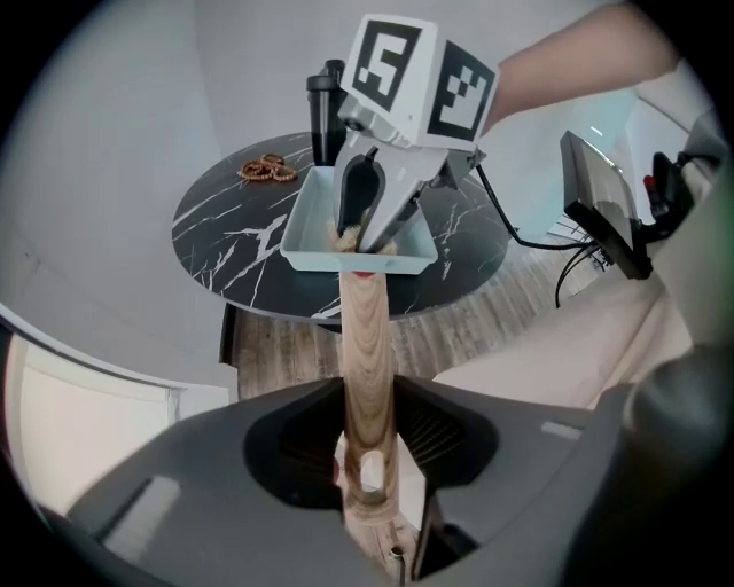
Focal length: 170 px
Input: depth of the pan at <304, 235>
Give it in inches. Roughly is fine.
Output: Estimated at 8 in.
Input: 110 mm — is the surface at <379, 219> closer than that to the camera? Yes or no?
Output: no
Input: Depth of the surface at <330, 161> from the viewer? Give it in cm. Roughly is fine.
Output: 31 cm from the camera.
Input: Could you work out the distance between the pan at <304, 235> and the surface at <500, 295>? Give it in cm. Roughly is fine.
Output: Roughly 136 cm in a straight line.
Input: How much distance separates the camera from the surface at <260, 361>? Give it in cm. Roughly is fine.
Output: Depth: 74 cm.
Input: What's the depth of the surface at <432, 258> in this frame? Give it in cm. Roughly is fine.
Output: Its depth is about 17 cm.
